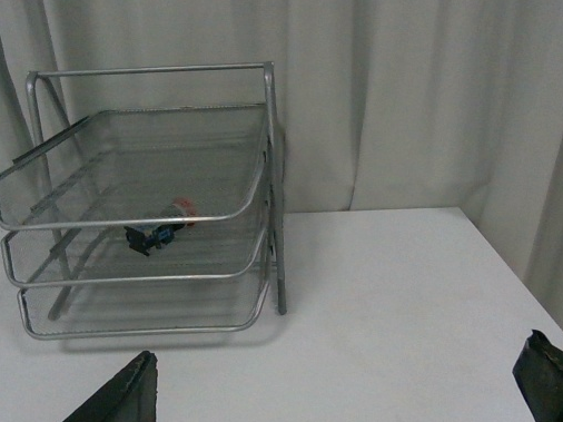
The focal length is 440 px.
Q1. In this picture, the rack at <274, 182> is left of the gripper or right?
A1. left

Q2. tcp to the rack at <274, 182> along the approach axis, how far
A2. roughly 16.5 inches

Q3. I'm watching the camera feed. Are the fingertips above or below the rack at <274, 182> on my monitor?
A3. below

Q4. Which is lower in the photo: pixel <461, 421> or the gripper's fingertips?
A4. pixel <461, 421>

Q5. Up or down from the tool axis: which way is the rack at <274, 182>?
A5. down

